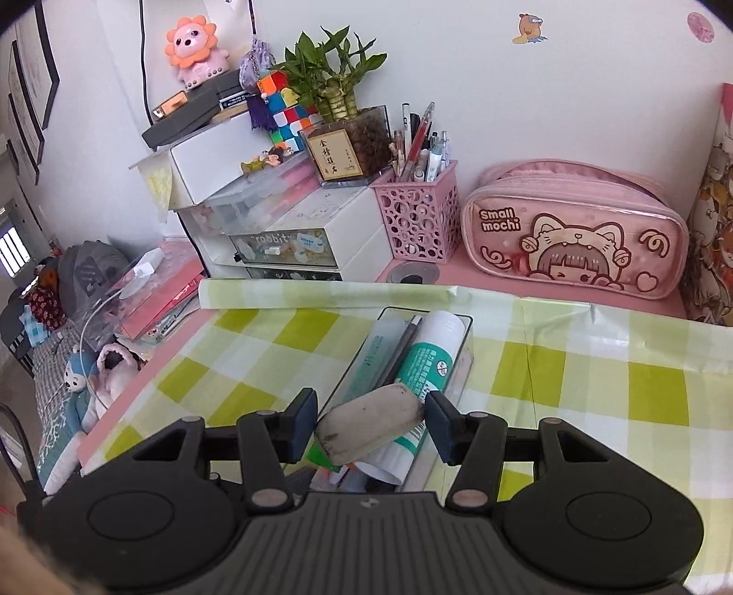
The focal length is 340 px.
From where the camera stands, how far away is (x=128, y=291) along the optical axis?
0.56 meters

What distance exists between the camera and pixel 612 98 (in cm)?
21.0

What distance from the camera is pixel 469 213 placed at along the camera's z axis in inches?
11.54

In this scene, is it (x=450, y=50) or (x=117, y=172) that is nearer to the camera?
(x=450, y=50)

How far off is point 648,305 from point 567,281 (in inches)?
3.56

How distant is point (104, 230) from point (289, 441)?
1.43 metres

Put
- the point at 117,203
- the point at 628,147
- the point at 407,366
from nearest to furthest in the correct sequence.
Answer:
the point at 407,366 < the point at 628,147 < the point at 117,203

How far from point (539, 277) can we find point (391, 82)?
0.855 ft

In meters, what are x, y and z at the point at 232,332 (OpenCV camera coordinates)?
(-0.162, 0.016, 0.383)

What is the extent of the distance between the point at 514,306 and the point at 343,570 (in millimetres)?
271

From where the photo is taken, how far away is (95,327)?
0.48 m

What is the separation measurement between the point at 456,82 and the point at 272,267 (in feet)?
0.94

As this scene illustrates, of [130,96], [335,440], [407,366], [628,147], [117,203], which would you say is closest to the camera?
[335,440]

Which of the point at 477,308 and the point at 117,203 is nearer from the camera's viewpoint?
the point at 477,308

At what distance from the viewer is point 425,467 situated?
198 mm

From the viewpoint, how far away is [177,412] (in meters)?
0.30

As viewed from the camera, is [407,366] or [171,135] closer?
[407,366]

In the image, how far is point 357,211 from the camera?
0.33 metres

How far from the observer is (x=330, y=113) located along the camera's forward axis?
1.057ft

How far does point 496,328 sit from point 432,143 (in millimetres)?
190

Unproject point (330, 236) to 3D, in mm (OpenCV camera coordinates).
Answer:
(-35, -75, 305)

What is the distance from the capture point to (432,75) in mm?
287

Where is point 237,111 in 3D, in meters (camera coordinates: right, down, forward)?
(-0.151, -0.239, 0.322)
